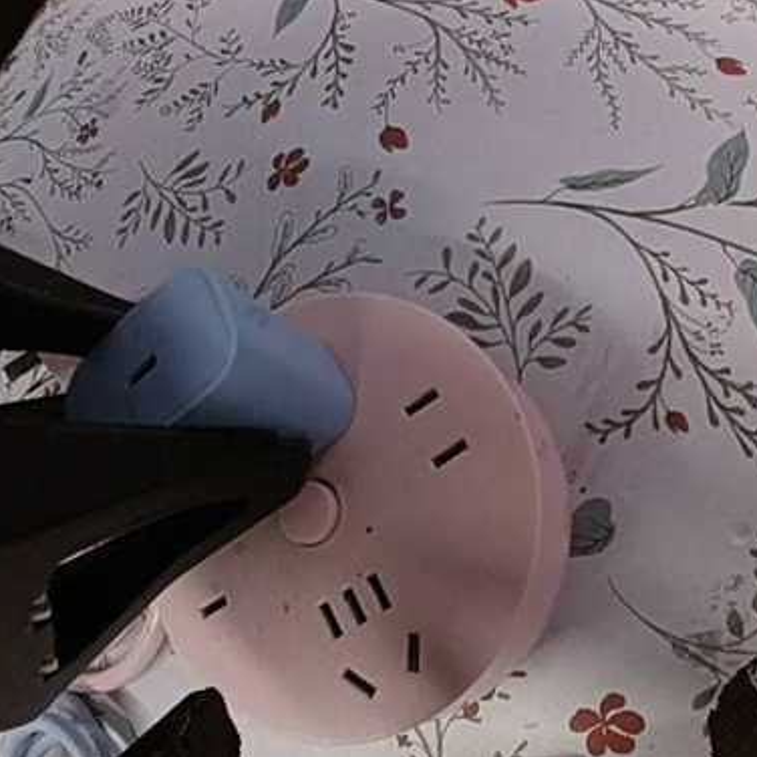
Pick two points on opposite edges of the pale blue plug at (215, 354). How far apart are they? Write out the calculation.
True size ≈ 2.5 cm
Endpoints: (207, 426), (225, 282)
Size in pixels = sqrt((225 - 207)^2 + (426 - 282)^2) = 145 px
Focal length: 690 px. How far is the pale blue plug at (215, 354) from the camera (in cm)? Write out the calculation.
Distance from the camera = focal length * true size / size in pixels = 690 * 2.5 / 145 = 11.9 cm
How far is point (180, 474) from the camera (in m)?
0.10
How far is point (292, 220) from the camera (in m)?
0.22
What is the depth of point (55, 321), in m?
0.11
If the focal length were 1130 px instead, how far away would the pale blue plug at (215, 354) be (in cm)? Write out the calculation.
Distance from the camera = focal length * true size / size in pixels = 1130 * 2.5 / 145 = 19.5 cm
